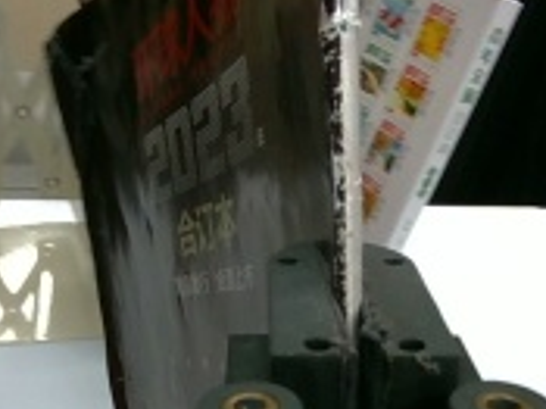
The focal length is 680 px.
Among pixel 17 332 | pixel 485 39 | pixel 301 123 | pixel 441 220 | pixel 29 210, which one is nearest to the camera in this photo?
pixel 301 123

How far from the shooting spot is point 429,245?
66.8cm

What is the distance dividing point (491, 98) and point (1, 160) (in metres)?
1.418

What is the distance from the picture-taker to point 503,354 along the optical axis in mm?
537

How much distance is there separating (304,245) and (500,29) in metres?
0.293

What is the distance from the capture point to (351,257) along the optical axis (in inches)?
3.55

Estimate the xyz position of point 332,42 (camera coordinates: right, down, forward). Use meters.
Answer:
(0.008, -0.021, 0.091)

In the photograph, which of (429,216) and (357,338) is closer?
(357,338)

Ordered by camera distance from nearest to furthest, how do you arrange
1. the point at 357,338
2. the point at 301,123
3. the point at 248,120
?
the point at 357,338, the point at 301,123, the point at 248,120

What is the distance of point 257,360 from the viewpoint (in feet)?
0.276

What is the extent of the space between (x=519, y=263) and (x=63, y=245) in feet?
1.459

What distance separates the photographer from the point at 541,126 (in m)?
1.704

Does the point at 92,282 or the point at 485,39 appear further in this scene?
the point at 92,282

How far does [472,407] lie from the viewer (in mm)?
70

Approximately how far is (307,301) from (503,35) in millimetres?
320

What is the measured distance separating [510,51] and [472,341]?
125.8 centimetres

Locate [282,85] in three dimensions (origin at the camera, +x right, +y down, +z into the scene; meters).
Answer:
(0.002, -0.020, 0.119)

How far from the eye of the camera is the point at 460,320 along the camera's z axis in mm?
563

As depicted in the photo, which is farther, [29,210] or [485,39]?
[29,210]

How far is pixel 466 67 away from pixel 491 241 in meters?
0.378

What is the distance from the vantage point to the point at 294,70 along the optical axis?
111 millimetres

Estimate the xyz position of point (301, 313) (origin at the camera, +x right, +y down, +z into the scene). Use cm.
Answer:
(0.4, 1.4, 8.7)

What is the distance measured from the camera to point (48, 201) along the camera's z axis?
55.8 cm
